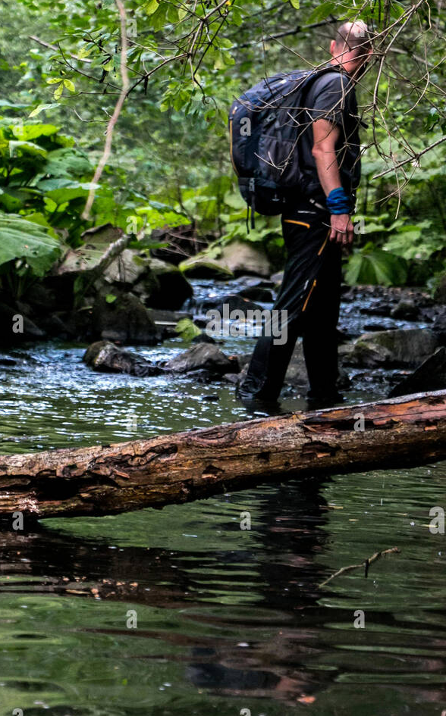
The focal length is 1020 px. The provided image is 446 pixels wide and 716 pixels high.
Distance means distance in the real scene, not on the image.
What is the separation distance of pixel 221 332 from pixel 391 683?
10469mm

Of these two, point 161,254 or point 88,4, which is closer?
point 88,4

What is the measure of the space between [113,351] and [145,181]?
12262mm

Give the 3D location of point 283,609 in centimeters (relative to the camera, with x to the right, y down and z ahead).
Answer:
(19, 78, 316)

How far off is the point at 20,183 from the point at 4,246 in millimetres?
2306

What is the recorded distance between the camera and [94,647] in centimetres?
276

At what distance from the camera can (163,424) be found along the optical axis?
671 centimetres

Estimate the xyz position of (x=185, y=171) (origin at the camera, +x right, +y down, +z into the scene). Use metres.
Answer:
(-0.85, -4.22, 23.02)

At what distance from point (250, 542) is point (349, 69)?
3.10 meters

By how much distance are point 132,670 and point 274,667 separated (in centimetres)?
37

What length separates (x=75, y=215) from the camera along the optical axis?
488 inches

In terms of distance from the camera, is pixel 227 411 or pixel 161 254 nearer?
pixel 227 411

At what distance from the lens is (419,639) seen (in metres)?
2.92

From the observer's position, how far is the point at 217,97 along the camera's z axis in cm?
1773

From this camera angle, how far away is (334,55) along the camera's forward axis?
562 centimetres

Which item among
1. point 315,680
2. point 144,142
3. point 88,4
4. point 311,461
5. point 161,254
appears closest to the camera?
point 315,680

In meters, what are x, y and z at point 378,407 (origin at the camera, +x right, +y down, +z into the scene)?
(0.61, 0.19, 3.95)

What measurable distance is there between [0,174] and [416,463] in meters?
8.70

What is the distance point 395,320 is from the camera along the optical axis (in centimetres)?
1383

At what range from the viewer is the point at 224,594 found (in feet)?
10.8

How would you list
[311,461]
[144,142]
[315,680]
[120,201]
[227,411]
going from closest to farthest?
[315,680] < [311,461] < [227,411] < [120,201] < [144,142]

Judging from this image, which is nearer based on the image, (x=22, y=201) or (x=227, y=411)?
(x=227, y=411)

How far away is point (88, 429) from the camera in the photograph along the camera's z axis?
6360 millimetres
